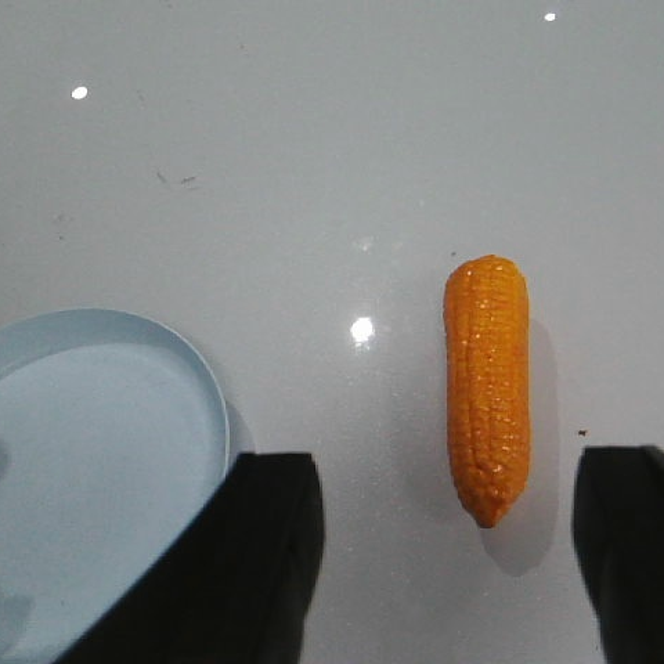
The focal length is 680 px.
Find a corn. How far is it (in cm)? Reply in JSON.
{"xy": [486, 296], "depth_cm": 33.8}
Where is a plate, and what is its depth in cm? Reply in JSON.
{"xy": [111, 432], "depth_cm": 38.2}
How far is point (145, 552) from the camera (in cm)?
34.4
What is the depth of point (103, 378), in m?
0.40
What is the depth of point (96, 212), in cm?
47.3
